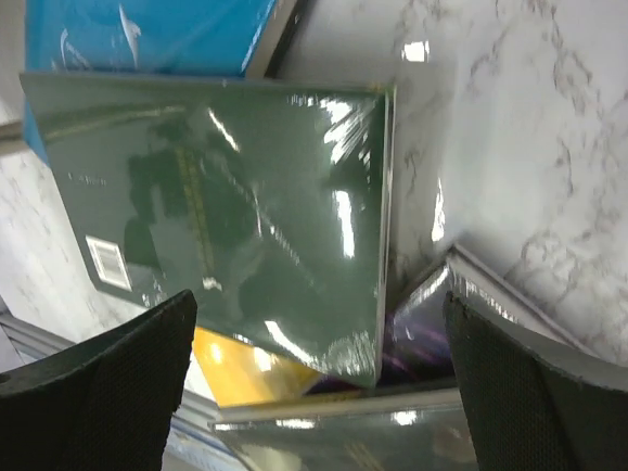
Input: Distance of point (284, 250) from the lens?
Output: 0.201 metres.
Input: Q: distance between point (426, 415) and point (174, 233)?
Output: 0.159 metres.
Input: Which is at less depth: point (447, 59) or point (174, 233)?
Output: Point (447, 59).
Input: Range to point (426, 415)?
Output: 0.187 metres.
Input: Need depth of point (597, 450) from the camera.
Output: 0.064 metres.
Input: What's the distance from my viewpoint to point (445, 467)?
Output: 0.201 metres.
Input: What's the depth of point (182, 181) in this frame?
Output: 0.214 metres.
